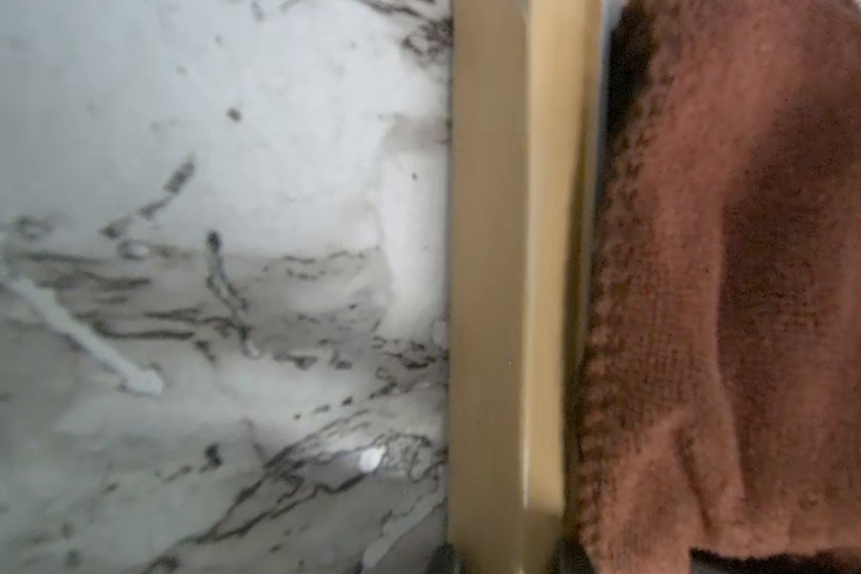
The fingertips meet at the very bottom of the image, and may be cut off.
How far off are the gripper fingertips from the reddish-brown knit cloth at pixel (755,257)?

Roughly 0.072 m.

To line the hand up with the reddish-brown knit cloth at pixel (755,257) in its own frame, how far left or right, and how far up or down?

0.048 m to the right, 0.049 m up.

